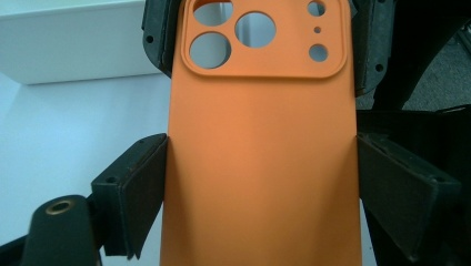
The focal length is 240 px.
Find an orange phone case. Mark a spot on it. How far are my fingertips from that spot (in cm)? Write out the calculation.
Where the fingertips would meet: pixel (256, 148), depth ≈ 11.4 cm
Orange phone case: pixel (260, 202), depth ≈ 8.2 cm
Ahead = object depth - fingertip depth = 8.2 - 11.4 = -3.2 cm
Right of the fingertips ≈ -0.1 cm
Down from the fingertips ≈ 1.6 cm
Total distance = √(ahead² + right² + down²) = √((-3.2)² + (-0.1)² + 1.6²) = 3.6 cm
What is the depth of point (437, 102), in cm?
98.6
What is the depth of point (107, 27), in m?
0.219
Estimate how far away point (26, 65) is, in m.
0.263
